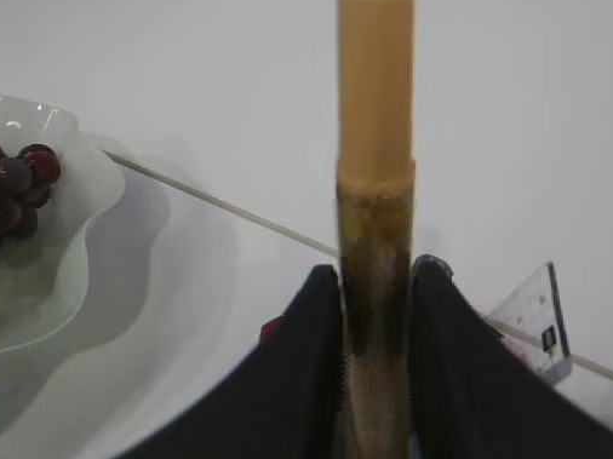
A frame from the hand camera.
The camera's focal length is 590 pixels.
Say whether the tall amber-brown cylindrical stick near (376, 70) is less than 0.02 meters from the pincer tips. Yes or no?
No
